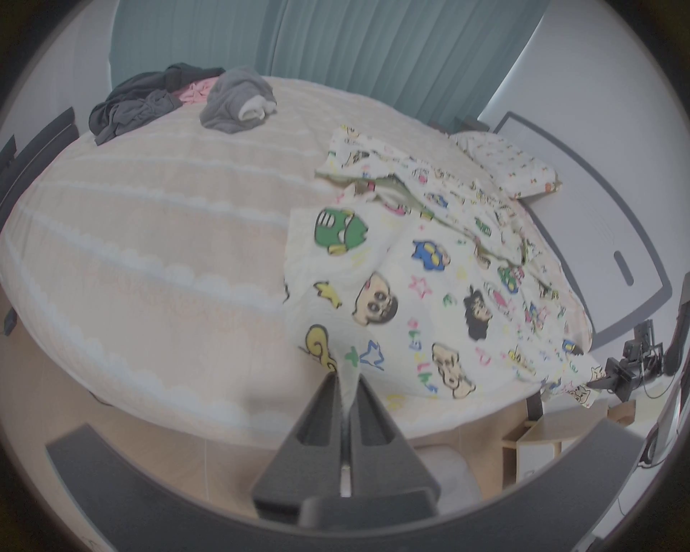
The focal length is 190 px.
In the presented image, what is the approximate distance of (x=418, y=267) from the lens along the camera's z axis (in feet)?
0.548

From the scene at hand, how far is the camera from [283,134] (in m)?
0.268

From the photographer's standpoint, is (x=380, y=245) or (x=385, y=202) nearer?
(x=380, y=245)

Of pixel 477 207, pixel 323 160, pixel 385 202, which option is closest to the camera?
pixel 385 202

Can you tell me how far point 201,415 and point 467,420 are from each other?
8.44 inches

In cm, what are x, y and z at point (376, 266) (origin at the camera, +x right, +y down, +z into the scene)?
(2.7, -0.8, 14.9)

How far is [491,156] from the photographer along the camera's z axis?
719 mm

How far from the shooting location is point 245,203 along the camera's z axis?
0.527 ft

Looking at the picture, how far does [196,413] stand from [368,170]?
28.3cm

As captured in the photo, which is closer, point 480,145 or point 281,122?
point 281,122

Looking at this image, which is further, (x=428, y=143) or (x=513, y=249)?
(x=428, y=143)

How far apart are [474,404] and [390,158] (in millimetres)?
396

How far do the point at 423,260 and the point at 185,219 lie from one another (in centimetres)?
22.5

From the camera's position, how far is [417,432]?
0.350 feet

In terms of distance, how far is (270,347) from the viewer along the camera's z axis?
10.8cm

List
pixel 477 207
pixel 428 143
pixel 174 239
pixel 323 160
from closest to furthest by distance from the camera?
1. pixel 174 239
2. pixel 323 160
3. pixel 477 207
4. pixel 428 143

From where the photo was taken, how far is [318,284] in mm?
127

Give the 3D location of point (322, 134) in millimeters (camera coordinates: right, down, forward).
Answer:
(-40, -270, 302)

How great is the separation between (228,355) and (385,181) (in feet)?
0.781

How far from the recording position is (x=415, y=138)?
543 millimetres

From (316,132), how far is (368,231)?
27.8 centimetres

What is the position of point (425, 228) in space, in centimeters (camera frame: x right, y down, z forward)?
(9.6, -5.6, 20.4)

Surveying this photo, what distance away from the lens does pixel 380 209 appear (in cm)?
18.3
